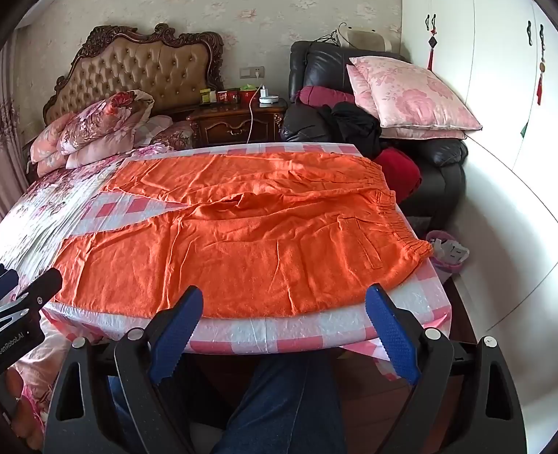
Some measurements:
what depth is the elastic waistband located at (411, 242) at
0.339 m, roughly.

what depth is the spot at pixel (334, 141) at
0.863 m, roughly.

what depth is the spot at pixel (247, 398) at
0.279 m, roughly.

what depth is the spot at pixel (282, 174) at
0.508 m, roughly.

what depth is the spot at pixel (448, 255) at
0.765 m, roughly.

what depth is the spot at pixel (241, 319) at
0.271 m, roughly.

